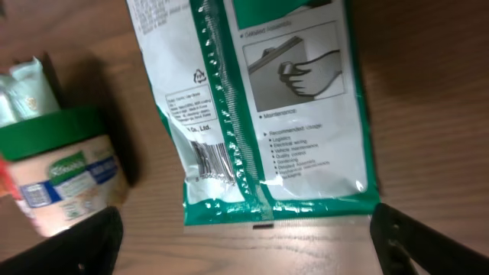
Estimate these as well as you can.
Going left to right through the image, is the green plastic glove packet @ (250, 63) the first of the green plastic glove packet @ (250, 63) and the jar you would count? No.
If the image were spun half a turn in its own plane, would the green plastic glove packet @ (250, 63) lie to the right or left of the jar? Left.
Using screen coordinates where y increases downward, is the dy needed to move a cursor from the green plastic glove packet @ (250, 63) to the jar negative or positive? Positive.
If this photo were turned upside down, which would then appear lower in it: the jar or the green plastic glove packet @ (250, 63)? The green plastic glove packet.
